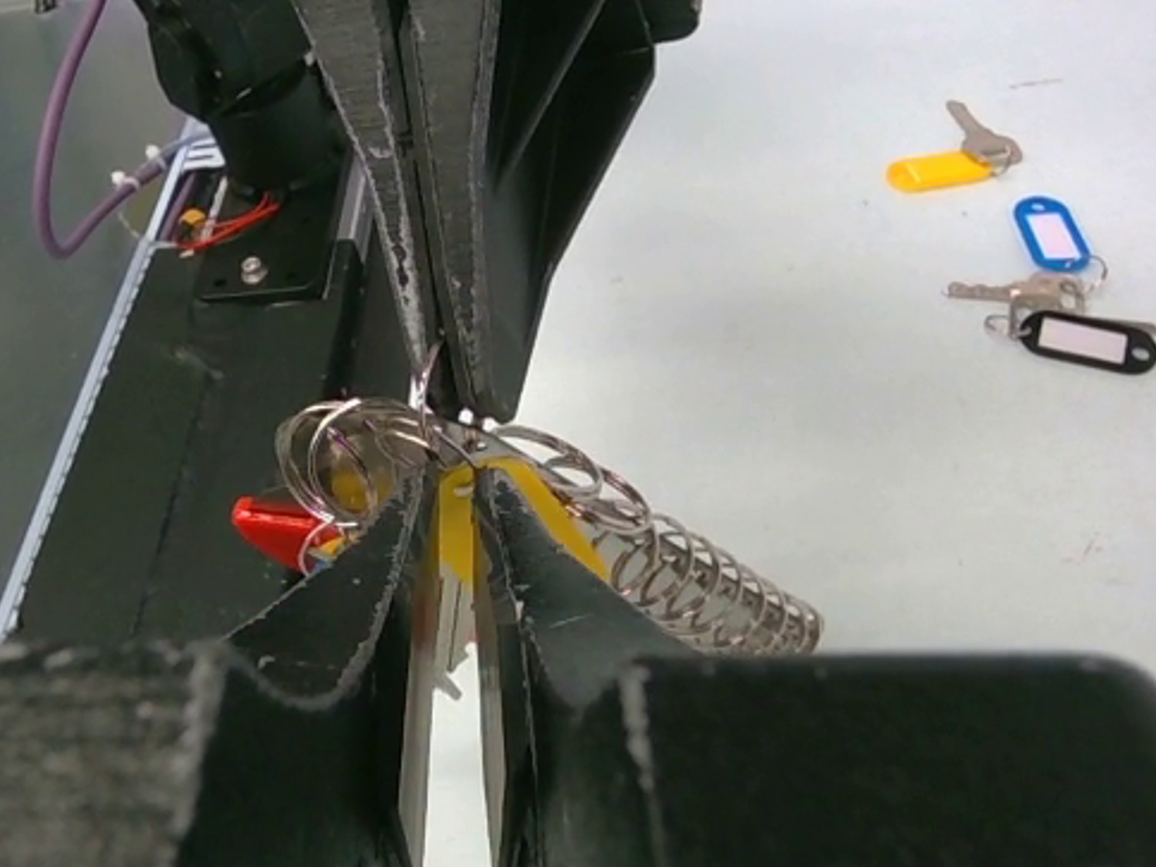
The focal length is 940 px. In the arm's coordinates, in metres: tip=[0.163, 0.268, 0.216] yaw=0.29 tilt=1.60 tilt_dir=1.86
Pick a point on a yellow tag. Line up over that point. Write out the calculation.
Yellow tag: pixel (937, 170)
Where the gripper would land: (454, 485)
Error right in the image ~ 0.200 m
Error up in the image ~ 0.284 m
Image right, in the arm's axes = (cos(yaw), sin(yaw)) = (cos(0.29), sin(0.29)) = (0.958, 0.286)
Image up, in the arm's axes = (-sin(yaw), cos(yaw)) = (-0.286, 0.958)
Move = error right * image right + error up * image up = 0.200 * (0.958, 0.286) + 0.284 * (-0.286, 0.958) = (0.110, 0.329) m
Target = tip + move = (0.163, 0.268) + (0.110, 0.329) = (0.273, 0.597) m
Distance to move = sqrt(0.110**2 + 0.329**2) = 0.347 m
Lined up to begin with (within 0.02 m)? 0.347 >= 0.02, so no
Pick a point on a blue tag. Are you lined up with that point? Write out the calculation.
Blue tag: pixel (1054, 240)
Where the gripper would land: (454, 485)
Error right in the image ~ 0.233 m
Error up in the image ~ 0.228 m
Image right, in the arm's axes = (cos(yaw), sin(yaw)) = (cos(0.29), sin(0.29)) = (0.958, 0.286)
Image up, in the arm's axes = (-sin(yaw), cos(yaw)) = (-0.286, 0.958)
Move = error right * image right + error up * image up = 0.233 * (0.958, 0.286) + 0.228 * (-0.286, 0.958) = (0.158, 0.285) m
Target = tip + move = (0.163, 0.268) + (0.158, 0.285) = (0.321, 0.553) m
Distance to move = sqrt(0.158**2 + 0.285**2) = 0.326 m
Lined up (within 0.02 m)? 0.326 >= 0.02, so no
